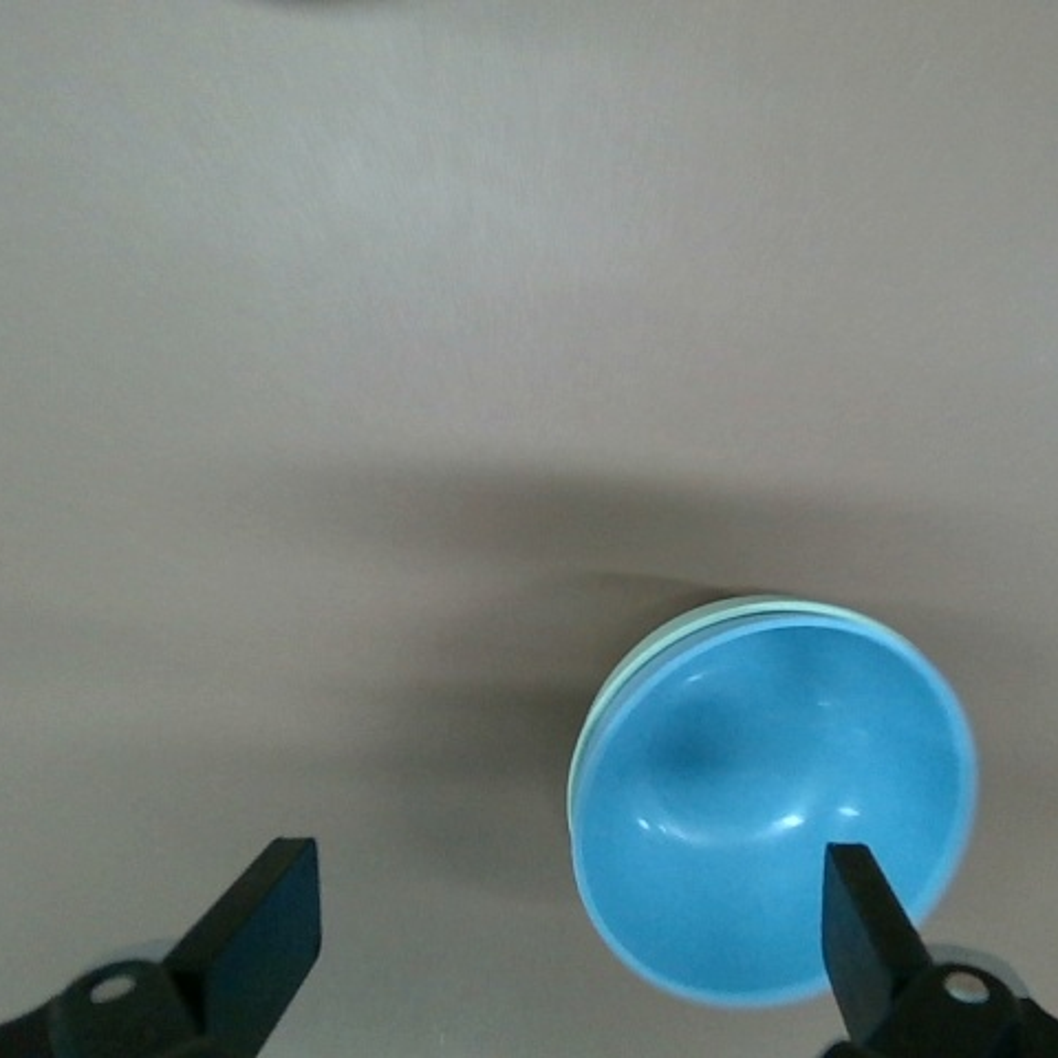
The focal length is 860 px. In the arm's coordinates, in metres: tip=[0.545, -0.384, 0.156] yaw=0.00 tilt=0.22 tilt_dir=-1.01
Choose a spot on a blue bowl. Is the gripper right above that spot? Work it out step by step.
Blue bowl: pixel (774, 805)
Going straight down, the gripper lands at: (549, 591)
Error right in the picture: about 0.084 m
Error up in the picture: about -0.089 m
Picture right, in the arm's axes = (cos(yaw), sin(yaw)) = (cos(0.00), sin(0.00)) = (1.000, 0.000)
Picture up, in the arm's axes = (-sin(yaw), cos(yaw)) = (0.000, 1.000)
Move = error right * picture right + error up * picture up = 0.084 * (1.000, 0.000) + (-0.089) * (0.000, 1.000) = (0.084, -0.089) m
New position = tip + move = (0.545, -0.384) + (0.084, -0.089) = (0.629, -0.473) m
Length of the move = sqrt(0.084^2 + (-0.089)^2) = 0.122 m
Lined up (within 0.02 m)? 0.122 >= 0.02, so no
